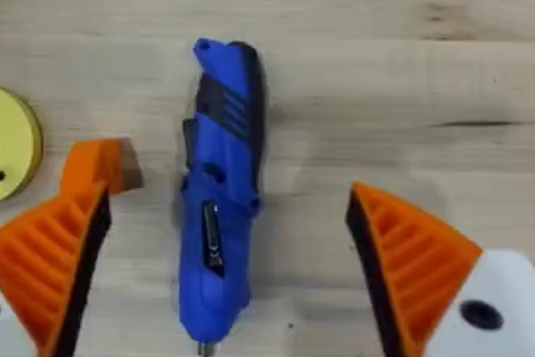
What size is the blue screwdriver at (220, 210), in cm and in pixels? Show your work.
Physical size: about 19.8 cm
Endpoints: (215, 345), (227, 45)
Size in the image = sqrt((227 - 215)^2 + (345 - 45)^2) = 300 px
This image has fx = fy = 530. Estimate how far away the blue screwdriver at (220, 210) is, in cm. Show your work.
Depth = focal length * physical size / size in the image = 530 * 19.8 / 300 = 35.0 cm
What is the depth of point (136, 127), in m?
0.389
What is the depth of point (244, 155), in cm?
34.9
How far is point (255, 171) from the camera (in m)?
0.356
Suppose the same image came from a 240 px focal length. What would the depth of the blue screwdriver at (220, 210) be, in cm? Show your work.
Depth = focal length * physical size / size in the image = 240 * 19.8 / 300 = 15.8 cm
